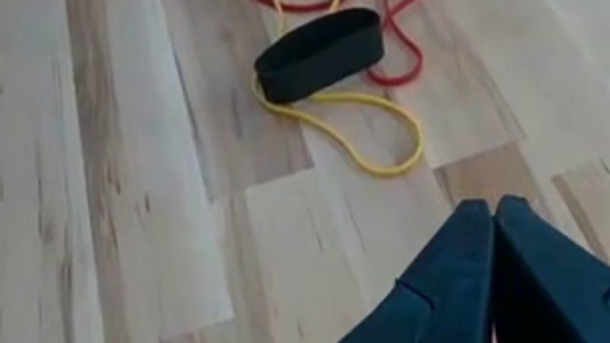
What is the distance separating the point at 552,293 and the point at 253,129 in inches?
8.93

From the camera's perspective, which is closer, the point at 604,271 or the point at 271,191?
the point at 604,271

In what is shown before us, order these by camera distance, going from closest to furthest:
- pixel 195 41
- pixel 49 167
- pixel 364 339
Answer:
pixel 364 339 → pixel 49 167 → pixel 195 41

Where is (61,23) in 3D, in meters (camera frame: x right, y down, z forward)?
(-0.114, -0.072, 0.335)

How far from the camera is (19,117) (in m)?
0.31

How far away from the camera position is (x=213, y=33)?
1.046ft

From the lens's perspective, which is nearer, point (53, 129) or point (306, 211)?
point (306, 211)

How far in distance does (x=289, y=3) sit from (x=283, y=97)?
0.07 meters

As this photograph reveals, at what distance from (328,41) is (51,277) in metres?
0.14

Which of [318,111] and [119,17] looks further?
[119,17]

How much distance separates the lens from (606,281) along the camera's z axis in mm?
70

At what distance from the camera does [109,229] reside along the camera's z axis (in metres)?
0.27

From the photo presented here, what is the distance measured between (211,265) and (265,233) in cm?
2.2

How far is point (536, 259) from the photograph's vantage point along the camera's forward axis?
76 mm

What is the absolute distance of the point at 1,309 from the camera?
261 millimetres

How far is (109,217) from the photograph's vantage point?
0.900 ft

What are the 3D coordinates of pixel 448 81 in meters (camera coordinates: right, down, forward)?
(0.065, -0.040, 0.286)

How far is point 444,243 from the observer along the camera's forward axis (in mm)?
82

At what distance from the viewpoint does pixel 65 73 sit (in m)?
0.32

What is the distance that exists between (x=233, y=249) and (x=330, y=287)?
0.04 meters

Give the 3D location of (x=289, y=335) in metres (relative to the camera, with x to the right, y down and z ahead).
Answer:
(-0.004, 0.057, 0.239)

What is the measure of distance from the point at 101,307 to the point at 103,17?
0.15 metres

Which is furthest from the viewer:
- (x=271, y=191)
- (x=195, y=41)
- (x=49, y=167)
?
(x=195, y=41)
